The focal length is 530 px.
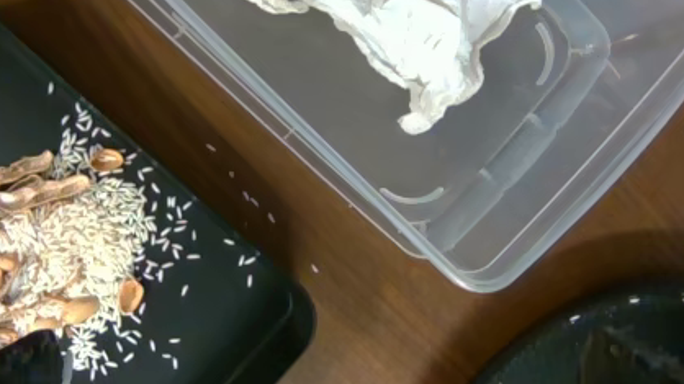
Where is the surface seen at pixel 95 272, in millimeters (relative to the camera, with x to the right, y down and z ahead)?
(-139, 45, 297)

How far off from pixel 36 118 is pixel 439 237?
0.24 meters

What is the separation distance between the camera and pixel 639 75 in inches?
10.94

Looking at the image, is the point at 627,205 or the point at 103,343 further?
the point at 627,205

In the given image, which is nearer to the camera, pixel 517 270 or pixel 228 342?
pixel 517 270

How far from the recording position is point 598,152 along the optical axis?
0.25 meters

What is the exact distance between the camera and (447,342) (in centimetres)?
33.8

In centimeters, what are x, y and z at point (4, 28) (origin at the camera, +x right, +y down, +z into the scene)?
(-18.0, -8.7, 27.3)

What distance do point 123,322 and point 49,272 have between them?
0.162ft

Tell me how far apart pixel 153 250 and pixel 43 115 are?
0.10 m

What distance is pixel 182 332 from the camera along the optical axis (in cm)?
31.0

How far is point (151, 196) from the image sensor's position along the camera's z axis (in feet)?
0.99

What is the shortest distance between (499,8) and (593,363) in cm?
25.6

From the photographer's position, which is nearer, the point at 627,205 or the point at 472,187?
the point at 472,187

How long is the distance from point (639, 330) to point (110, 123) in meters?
0.35

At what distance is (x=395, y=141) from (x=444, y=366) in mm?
145

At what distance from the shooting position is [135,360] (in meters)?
0.31

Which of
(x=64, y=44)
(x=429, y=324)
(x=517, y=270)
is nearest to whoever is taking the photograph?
(x=517, y=270)

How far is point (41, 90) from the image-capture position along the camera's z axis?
29.0 centimetres

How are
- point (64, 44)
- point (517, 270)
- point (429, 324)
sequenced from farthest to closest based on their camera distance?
point (429, 324) > point (64, 44) > point (517, 270)

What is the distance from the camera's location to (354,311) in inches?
12.89

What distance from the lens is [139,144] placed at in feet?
0.97

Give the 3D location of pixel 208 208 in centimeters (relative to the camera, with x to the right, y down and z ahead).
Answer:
(-7.7, 0.9, 30.5)
